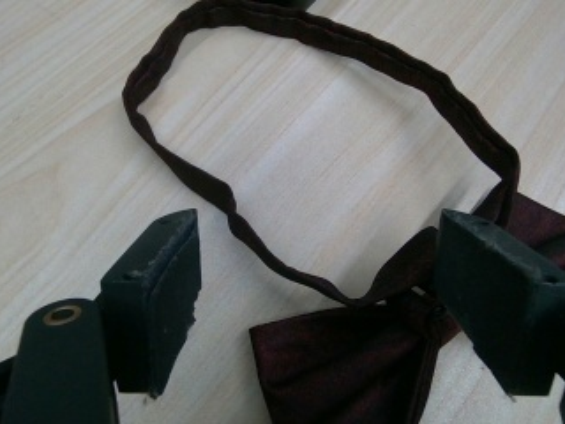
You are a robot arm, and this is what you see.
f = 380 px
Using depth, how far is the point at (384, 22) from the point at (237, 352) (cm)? About 16.4 centimeters.
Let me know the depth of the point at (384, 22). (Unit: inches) Estimated at 7.3 inches.
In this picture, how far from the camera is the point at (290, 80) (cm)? 17.3 centimeters, roughly.
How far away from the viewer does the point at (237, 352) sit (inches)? Looks like 5.1 inches.
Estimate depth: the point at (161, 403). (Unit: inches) I'd estimate 4.9 inches.
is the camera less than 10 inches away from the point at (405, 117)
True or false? True.
